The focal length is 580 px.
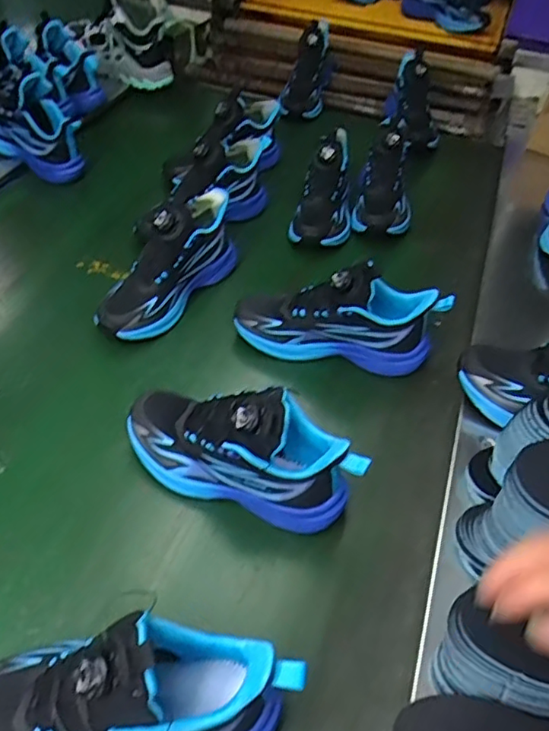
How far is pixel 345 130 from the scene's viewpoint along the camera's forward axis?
898mm

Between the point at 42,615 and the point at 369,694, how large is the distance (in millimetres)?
284

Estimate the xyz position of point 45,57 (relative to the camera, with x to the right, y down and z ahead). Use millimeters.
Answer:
(-405, -545, 1022)

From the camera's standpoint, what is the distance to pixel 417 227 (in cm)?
90.9

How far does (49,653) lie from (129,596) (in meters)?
0.096

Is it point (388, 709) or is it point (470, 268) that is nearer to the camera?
point (388, 709)

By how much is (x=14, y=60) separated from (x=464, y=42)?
2.908 ft

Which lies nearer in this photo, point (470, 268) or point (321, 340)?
point (321, 340)

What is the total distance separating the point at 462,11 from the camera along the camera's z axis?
1166 mm

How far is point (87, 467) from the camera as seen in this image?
0.609 meters

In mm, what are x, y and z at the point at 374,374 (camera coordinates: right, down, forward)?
(123, 11, 710)

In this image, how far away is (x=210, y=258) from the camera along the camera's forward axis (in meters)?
0.783

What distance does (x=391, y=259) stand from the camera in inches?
35.25

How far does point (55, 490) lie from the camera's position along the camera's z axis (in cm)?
58.9

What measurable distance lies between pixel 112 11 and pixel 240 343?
81.6 centimetres

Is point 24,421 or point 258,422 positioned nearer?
point 258,422

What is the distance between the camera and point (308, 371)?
28.13 inches

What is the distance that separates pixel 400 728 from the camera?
0.395 m

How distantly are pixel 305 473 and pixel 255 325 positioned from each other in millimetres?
247

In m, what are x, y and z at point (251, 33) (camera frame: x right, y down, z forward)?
(-0.052, -0.740, 1.285)

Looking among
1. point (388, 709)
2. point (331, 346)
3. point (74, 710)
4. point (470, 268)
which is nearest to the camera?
point (74, 710)

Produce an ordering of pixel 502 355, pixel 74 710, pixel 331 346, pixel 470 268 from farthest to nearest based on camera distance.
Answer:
1. pixel 470 268
2. pixel 331 346
3. pixel 502 355
4. pixel 74 710

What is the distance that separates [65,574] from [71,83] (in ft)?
2.892
